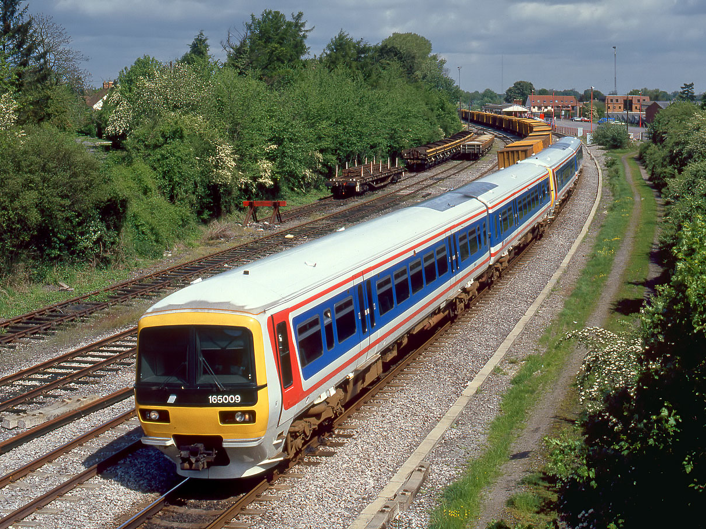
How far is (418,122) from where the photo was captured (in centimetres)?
5809

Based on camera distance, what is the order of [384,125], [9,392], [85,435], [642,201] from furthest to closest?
[384,125], [642,201], [9,392], [85,435]

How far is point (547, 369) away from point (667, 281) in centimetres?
842

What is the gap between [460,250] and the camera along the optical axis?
17090 mm

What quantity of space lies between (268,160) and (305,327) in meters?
27.6

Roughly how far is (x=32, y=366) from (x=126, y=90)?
96.6 feet

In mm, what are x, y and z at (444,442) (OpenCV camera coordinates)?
(1467, 2859, 11006)

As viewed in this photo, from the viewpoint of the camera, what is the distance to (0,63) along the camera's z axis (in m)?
28.3

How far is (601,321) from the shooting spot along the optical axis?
56.9ft

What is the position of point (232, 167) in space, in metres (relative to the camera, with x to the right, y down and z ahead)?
(-5.41, -4.35, 30.66)

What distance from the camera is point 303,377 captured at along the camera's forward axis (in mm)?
9548

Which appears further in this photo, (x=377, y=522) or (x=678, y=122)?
(x=678, y=122)

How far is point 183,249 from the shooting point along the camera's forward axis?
26618 mm

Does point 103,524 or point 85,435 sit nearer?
point 103,524

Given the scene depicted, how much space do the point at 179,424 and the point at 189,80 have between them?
27.7 m

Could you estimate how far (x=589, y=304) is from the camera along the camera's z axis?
18929 millimetres

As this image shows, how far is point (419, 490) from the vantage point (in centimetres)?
949

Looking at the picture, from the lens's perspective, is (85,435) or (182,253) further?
(182,253)

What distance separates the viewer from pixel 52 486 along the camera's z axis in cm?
943

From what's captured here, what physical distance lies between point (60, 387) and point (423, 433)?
285 inches

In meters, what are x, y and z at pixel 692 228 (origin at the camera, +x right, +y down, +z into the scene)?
(3.33, -0.35, 6.71)

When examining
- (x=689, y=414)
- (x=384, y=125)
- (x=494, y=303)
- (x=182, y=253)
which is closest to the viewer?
(x=689, y=414)

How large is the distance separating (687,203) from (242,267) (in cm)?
1314
